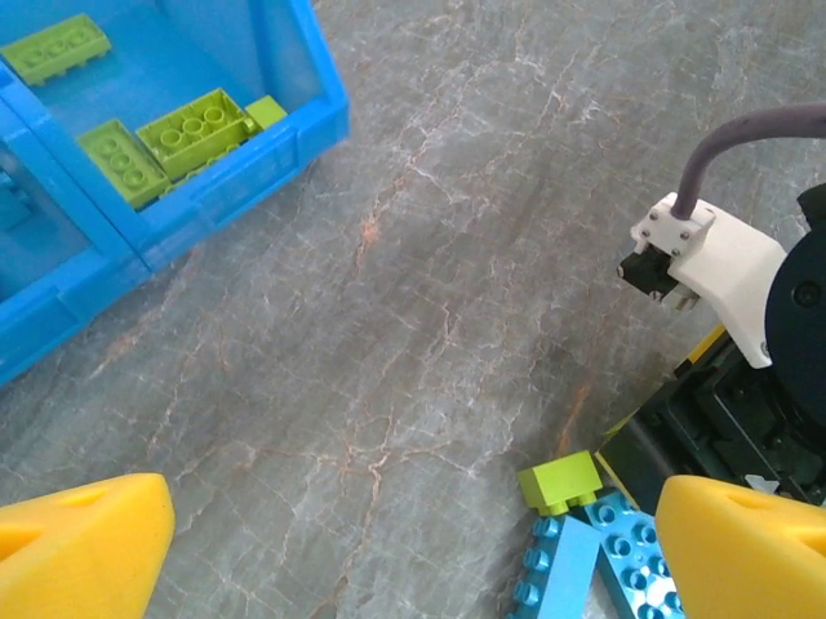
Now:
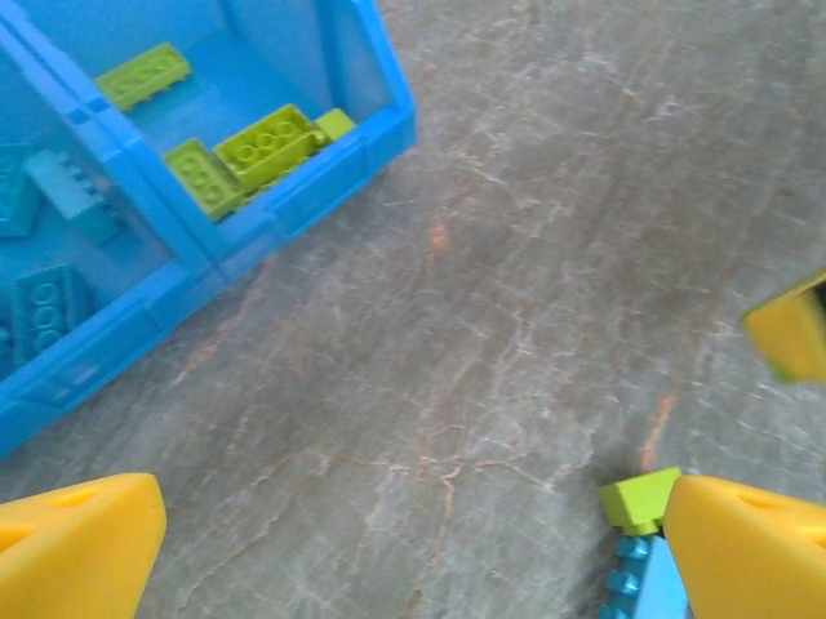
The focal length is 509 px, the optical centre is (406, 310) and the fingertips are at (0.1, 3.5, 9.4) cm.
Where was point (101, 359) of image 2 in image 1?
[8, 350]
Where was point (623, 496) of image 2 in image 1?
[539, 479]
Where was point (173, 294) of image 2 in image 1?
[90, 283]
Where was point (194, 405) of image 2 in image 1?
[113, 398]
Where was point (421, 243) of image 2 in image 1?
[352, 235]
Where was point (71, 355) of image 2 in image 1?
out of view
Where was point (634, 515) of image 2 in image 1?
[547, 496]
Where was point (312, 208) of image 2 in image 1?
[241, 197]
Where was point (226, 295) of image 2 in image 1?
[149, 285]
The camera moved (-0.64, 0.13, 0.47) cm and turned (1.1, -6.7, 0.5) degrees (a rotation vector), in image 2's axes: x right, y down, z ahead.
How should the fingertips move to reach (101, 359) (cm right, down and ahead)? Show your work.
Same point in image 1: (8, 350)
Lens distortion: small
Without the rotation = (8, 350) rotated by (-1.1, 6.7, -0.5) degrees = (96, 359)
Disparity in x = 96 − 101 = -5 px, too small to triangulate
Estimated depth ≈ 26.0 cm
Right of the camera ≈ -15.8 cm
Down from the camera ≈ 2.5 cm
Offset = (right, down, depth) − fingertips = (-15.8, 2.5, 26.0) − (0.1, 3.5, 9.4) = (-15.9, -1.0, 16.6) cm
Between the fingers? no
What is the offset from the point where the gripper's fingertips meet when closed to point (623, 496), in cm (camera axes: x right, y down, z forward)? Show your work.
Same point in image 1: (539, 479)
Lens distortion: small, but the parallax is too slight for a reliable depth
Estimated depth ≈ 23.6 cm
Right of the camera ≈ 10.2 cm
Down from the camera ≈ 8.7 cm
Offset = (right, down, depth) − fingertips = (10.2, 8.7, 23.6) − (0.1, 3.5, 9.4) = (10.1, 5.2, 14.2) cm
Between the fingers? no
